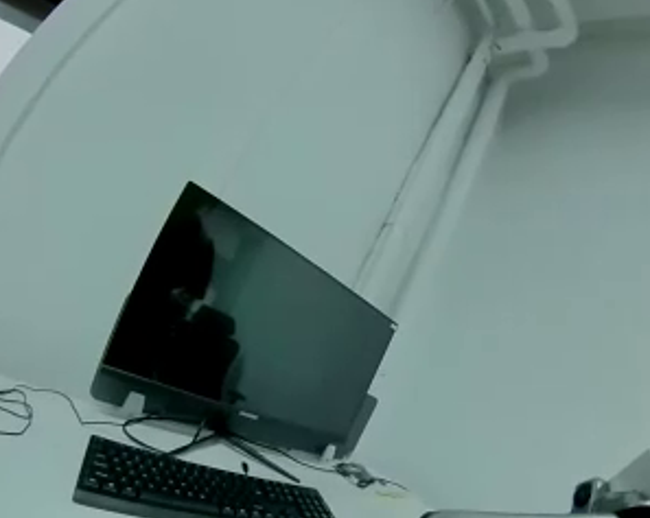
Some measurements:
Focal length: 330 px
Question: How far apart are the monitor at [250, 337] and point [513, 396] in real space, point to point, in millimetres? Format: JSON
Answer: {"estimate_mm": 843}

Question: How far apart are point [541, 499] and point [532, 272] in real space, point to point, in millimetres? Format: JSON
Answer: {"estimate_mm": 771}

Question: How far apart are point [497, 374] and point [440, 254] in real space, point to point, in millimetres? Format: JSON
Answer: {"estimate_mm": 521}

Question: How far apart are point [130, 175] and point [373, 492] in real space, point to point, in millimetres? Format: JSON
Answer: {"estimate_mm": 1036}

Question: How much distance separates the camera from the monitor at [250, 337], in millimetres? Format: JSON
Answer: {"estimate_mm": 656}

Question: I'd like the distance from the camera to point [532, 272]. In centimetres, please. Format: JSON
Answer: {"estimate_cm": 110}

